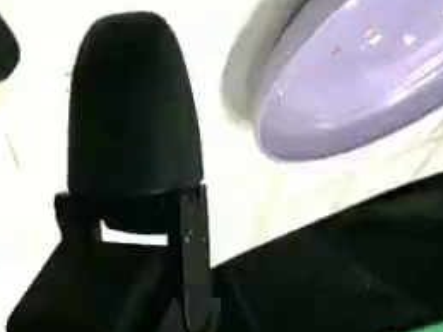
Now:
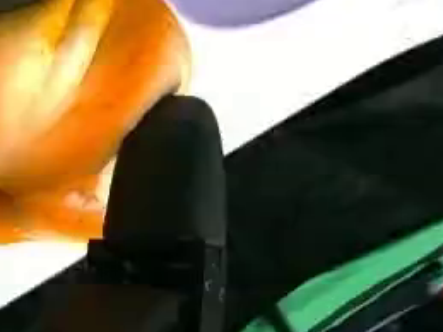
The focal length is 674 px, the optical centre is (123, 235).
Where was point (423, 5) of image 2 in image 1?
[442, 146]
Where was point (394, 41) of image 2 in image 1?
[416, 170]
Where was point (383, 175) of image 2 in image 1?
[389, 274]
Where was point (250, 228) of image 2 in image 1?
[262, 304]
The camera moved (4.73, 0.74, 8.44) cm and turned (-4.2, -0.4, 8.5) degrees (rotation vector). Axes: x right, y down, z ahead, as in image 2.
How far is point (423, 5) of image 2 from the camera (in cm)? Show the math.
Same point in image 1: (442, 146)
Lens distortion: small
Corrected for the turn = (442, 146) rotated by (4.2, 0.4, -8.5) degrees = (432, 47)
Disparity in y = 47 - 5 = 42 px
Pixels from centre = 47 - 235 = -188 px
Depth = (focal length × move down - pixels from centre × move ahead) / disparity = (674 × 0.74 - (-188) × 8.44) / 42 = (498.76 - (-1586.72)) / 42 = 2085.48 / 42 = 49.7 cm
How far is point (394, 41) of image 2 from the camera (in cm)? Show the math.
Same point in image 1: (416, 170)
Lens distortion: small
Corrected for the turn = (416, 170) rotated by (4.2, 0.4, -8.5) degrees = (408, 76)
Disparity in y = 76 - 41 = 35 px
Pixels from centre = 76 - 235 = -159 px
Depth = (focal length × move down - pixels from centre × move ahead) / disparity = (674 × 0.74 - (-159) × 8.44) / 35 = (498.76 - (-1341.96)) / 35 = 1840.72 / 35 = 52.6 cm
